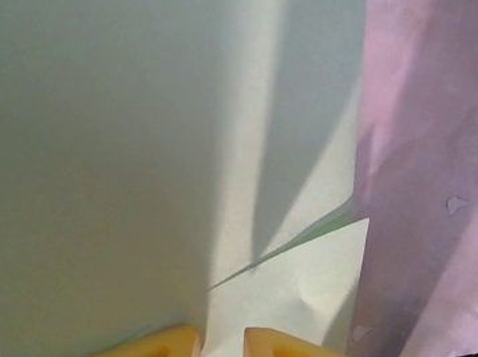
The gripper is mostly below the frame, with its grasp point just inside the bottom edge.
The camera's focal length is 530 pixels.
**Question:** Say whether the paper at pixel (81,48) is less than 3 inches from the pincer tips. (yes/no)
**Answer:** yes

